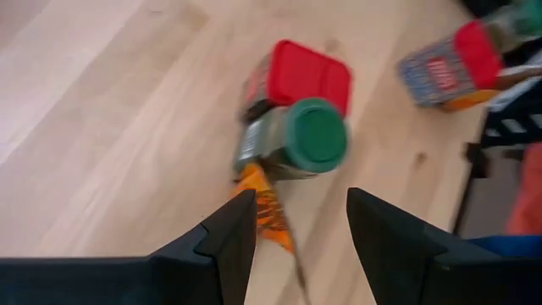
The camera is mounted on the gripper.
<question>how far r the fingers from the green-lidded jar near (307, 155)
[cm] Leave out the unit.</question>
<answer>4.9</answer>
